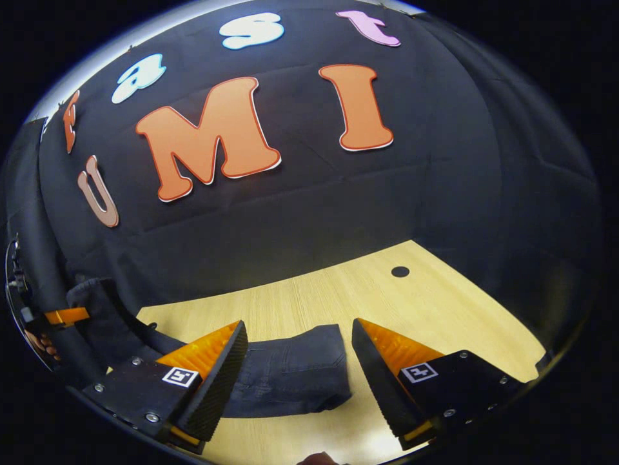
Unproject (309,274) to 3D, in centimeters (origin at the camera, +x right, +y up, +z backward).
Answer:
(0.0, -15.0, -63.6)

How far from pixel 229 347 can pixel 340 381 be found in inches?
11.02

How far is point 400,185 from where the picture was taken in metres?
0.569

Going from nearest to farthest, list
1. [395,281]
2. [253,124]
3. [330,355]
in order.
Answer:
[330,355] < [253,124] < [395,281]

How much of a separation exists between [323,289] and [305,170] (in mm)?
357

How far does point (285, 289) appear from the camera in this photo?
1.938 feet

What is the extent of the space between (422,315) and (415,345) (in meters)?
0.363

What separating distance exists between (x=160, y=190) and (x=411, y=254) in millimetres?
776

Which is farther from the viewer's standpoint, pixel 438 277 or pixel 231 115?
pixel 438 277

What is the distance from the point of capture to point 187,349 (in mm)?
89

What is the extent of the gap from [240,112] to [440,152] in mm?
599

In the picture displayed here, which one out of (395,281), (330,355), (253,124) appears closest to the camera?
(330,355)

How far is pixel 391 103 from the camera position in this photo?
1.415 feet

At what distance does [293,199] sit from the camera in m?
0.519

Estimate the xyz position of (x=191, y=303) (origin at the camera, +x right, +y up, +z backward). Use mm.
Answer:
(-412, -281, -601)

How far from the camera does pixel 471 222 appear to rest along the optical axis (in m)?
0.646

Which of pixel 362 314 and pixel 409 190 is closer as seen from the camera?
pixel 362 314

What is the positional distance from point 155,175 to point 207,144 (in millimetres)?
179

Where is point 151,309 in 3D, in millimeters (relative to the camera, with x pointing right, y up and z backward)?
(-624, -347, -589)

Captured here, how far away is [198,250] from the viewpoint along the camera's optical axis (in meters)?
0.541

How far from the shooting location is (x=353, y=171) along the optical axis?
0.515m

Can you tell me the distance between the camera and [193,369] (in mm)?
70

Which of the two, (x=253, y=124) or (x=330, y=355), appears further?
(x=253, y=124)
